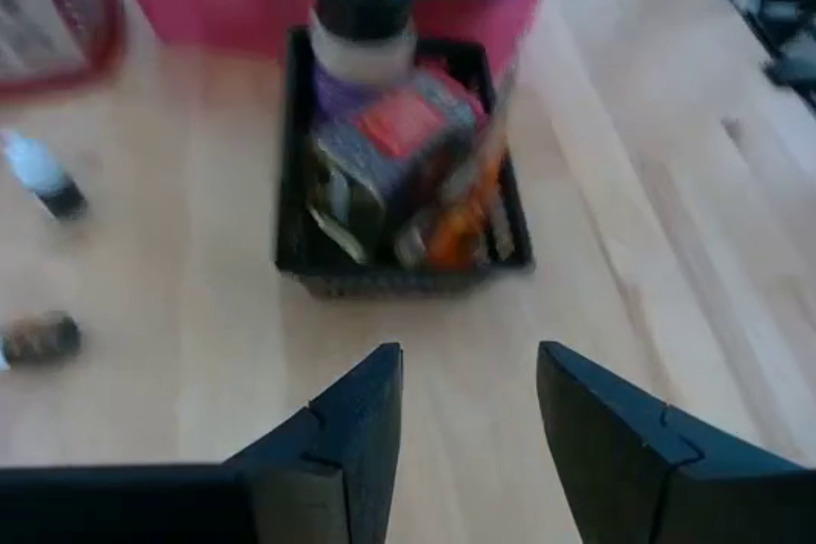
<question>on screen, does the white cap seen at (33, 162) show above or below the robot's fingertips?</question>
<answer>above</answer>
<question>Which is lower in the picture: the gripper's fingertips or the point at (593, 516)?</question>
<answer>the point at (593, 516)</answer>
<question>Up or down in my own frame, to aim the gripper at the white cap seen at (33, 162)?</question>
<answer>up</answer>
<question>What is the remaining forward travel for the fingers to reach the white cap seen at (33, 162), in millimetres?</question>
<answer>129</answer>
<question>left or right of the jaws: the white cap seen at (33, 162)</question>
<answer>left</answer>
